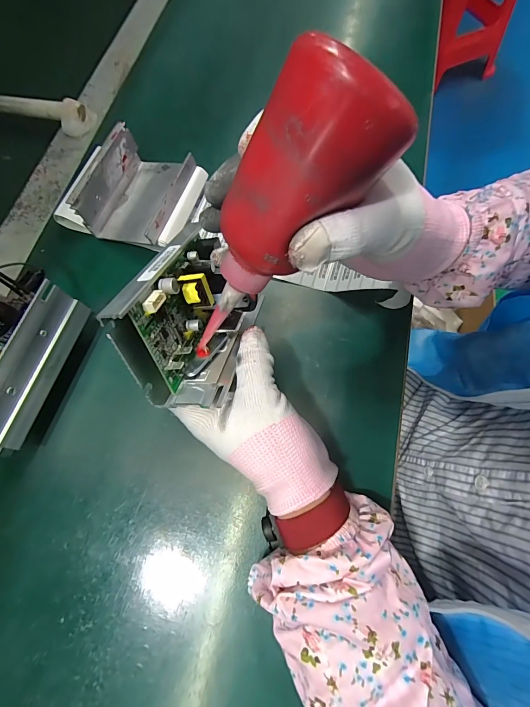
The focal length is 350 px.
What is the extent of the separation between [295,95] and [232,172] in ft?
0.181

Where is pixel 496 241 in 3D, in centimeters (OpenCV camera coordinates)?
(15.3, -7.4, 23.2)

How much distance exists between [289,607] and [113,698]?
0.159 m

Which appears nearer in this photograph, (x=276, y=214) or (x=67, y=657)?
(x=276, y=214)

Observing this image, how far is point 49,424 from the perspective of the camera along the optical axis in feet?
1.023

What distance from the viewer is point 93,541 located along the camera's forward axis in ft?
0.907

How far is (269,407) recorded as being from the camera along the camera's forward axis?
22.1 cm

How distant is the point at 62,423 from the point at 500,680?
1.187 feet

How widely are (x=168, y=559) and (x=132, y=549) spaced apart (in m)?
0.031

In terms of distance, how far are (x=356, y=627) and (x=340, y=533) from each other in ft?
0.149

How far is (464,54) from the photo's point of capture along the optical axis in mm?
1437

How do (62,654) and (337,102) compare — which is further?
(62,654)

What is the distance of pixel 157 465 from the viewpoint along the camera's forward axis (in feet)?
0.970

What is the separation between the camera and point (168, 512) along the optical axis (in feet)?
0.926

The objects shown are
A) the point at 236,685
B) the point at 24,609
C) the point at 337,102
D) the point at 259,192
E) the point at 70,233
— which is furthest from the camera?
the point at 70,233

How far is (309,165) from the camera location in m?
0.145

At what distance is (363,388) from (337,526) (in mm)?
127

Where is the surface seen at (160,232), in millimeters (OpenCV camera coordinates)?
(-105, -121, 351)

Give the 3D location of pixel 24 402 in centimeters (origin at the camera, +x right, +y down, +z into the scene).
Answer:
(-19.3, 4.0, 28.1)

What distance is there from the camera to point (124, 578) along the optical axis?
267mm

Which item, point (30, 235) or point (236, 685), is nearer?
point (236, 685)

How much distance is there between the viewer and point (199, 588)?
263 millimetres

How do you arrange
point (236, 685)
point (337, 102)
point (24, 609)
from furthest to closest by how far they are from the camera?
point (24, 609), point (236, 685), point (337, 102)
